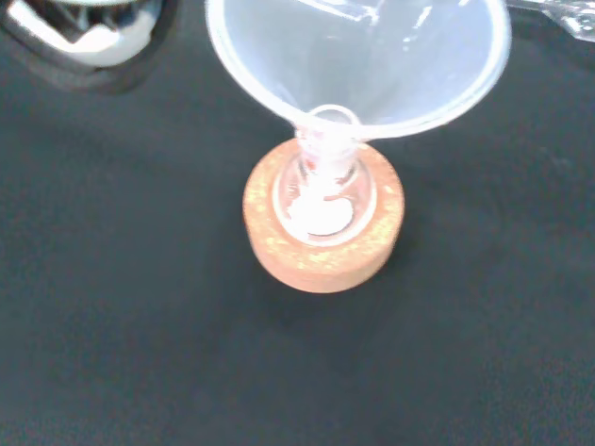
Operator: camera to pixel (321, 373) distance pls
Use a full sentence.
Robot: Seen from the camera, pixel (321, 373) lies at a depth of 28.1 centimeters.
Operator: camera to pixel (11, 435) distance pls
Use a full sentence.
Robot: Pixel (11, 435) is at a depth of 27.3 centimeters.
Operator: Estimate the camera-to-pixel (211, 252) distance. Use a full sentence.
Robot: The z-distance from the camera to pixel (211, 252) is 30.8 centimeters.
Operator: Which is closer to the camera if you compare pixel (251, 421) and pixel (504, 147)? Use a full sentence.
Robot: Comparing pixel (251, 421) with pixel (504, 147), the nearer to the camera is pixel (251, 421).
